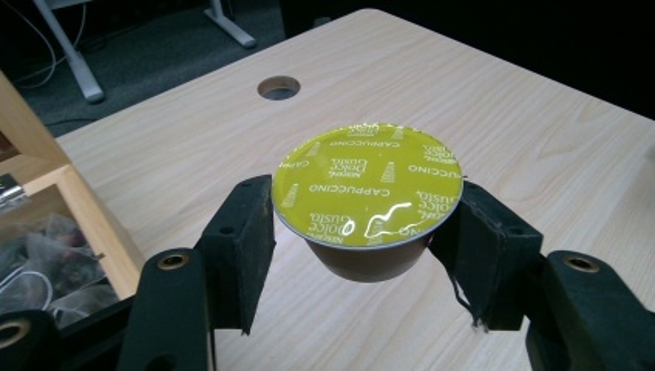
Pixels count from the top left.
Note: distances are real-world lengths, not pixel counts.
how far is it the spot at pixel column 61, row 257 to the spot at pixel column 51, row 159
about 6.6 cm
how far is it the spot at pixel column 447, row 206 to the spot at pixel column 610, row 240
about 26.2 cm
how far is it the spot at pixel column 377, row 348 to the spot at pixel column 153, row 184
about 22.8 cm
Give the depth of the spot at pixel column 232, row 173 relative to the camera.
about 30.2 cm
Is the separation between the spot at pixel column 610, row 240 and the camera under 40 cm? True or false?
true
Let me know the depth of the spot at pixel column 447, row 206.
about 8.4 cm
Camera distance of the spot at pixel column 377, row 348?
about 20.6 cm
